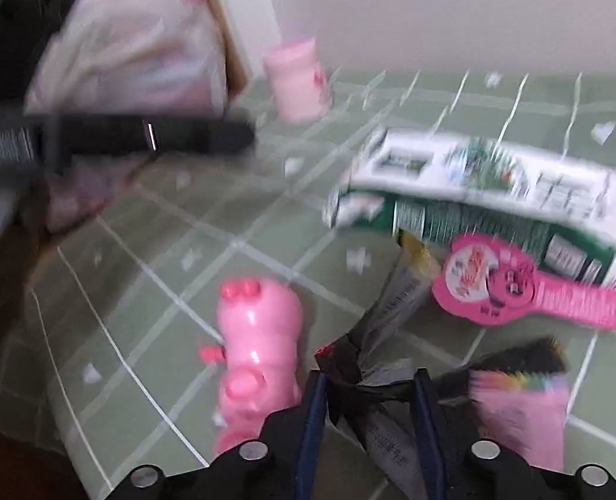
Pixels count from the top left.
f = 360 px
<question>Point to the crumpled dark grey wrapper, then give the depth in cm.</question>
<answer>column 383, row 307, 12.8 centimetres</answer>
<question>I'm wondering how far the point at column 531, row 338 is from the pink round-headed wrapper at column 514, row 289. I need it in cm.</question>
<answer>2.5</answer>
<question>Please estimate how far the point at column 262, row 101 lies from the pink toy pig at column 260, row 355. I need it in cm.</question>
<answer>31.6</answer>
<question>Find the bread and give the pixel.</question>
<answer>no bread in this image</answer>
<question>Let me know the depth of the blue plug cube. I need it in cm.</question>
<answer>can't see any blue plug cube</answer>
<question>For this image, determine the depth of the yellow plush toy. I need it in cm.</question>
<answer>not in the image</answer>
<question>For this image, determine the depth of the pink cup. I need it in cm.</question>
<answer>29.1</answer>
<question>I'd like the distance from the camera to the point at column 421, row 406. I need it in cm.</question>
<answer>8.8</answer>
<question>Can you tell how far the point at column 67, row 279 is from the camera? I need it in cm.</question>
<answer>27.3</answer>
